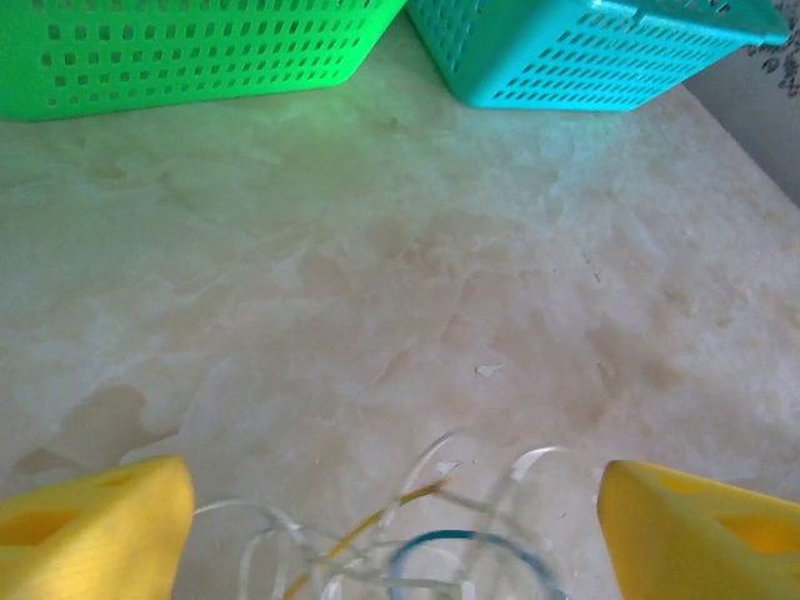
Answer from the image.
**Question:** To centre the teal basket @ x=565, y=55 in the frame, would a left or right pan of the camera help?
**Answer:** right

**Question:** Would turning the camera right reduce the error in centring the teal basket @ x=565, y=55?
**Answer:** yes

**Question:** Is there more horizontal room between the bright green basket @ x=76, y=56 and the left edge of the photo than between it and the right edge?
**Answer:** no

